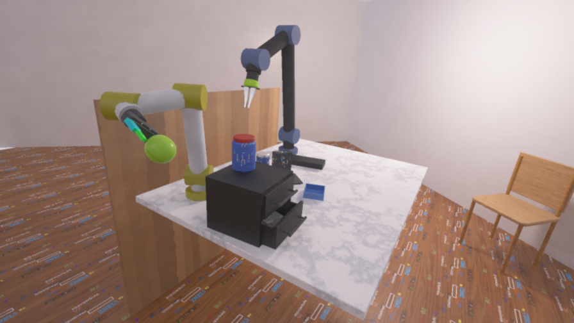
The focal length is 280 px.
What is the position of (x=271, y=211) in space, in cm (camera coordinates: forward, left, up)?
(94.0, 5.1, -17.1)

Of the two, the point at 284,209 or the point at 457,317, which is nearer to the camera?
the point at 284,209

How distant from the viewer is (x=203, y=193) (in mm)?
1204

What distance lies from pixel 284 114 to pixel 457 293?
5.656ft

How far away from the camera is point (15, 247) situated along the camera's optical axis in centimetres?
205.6

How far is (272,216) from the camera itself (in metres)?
1.055

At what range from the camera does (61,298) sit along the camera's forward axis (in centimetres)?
166.2

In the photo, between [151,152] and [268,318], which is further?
[268,318]

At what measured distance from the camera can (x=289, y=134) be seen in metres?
1.846

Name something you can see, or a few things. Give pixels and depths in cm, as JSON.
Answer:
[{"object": "box", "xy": [308, 162], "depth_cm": 167.8}, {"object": "tray", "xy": [315, 190], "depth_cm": 138.4}, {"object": "jar", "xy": [243, 152], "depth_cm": 98.9}]

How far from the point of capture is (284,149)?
6.191 ft

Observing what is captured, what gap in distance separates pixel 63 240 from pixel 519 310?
3.324 metres

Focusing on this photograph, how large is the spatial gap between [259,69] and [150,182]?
836 mm

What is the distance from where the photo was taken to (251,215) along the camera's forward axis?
2.989 feet

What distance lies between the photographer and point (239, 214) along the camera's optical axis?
3.068 feet

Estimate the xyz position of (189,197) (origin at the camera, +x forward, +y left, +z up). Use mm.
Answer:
(1207, 427, -158)

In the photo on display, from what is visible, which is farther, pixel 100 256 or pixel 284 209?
pixel 100 256

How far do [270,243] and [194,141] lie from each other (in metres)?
0.504
